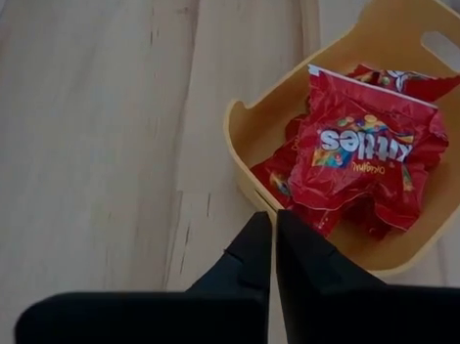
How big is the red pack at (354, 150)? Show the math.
Physical size: about 6.6 cm
Endpoints: (300, 133), (426, 174)
Apparent size = sqrt((426 - 300)^2 + (174 - 133)^2) = 133 px
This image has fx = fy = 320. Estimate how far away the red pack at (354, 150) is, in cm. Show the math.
Distance = focal length * physical size / apparent size = 320 * 6.6 / 133 = 15.9 cm
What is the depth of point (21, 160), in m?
0.188
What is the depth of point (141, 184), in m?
0.189
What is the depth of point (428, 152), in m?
0.158
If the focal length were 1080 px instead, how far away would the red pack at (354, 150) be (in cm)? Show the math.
Distance = focal length * physical size / apparent size = 1080 * 6.6 / 133 = 53.6 cm
